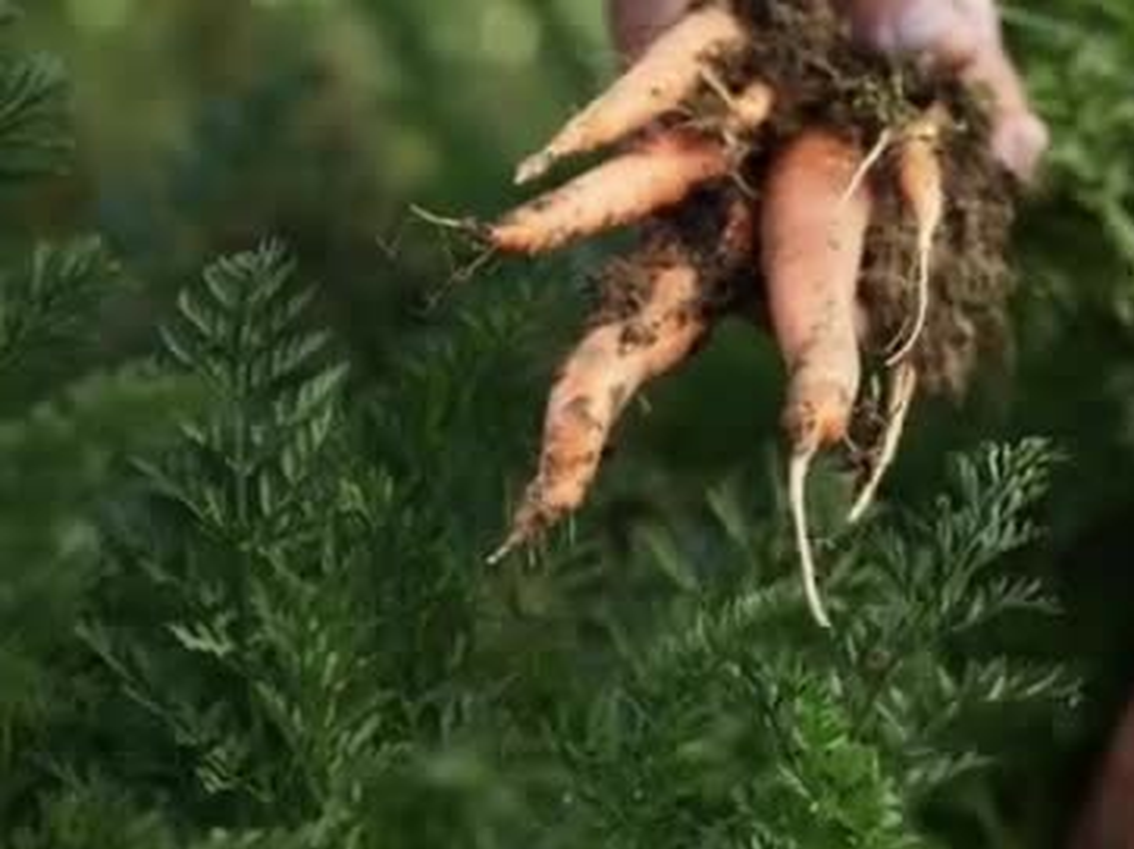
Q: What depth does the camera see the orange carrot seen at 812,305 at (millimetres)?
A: Around 1109 mm
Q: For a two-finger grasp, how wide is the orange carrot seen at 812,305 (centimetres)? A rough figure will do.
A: Around 2 cm
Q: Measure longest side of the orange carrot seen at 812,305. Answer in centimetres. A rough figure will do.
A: Around 12 cm
